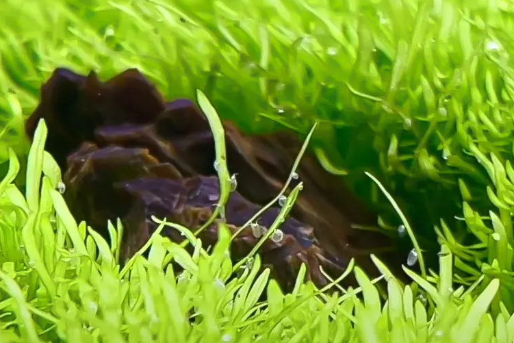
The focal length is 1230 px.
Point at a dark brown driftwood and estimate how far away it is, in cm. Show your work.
Pixel: (183, 181)
Edges: (34, 113), (401, 259)
Size in the image = sqrt((401 - 34)^2 + (259 - 113)^2) = 395 px
Real size: about 7.0 cm
Distance = focal length * real size / size in the image = 1230 * 7.0 / 395 = 21.8 cm
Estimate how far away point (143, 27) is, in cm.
24.4
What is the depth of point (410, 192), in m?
0.23
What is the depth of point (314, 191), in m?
0.22
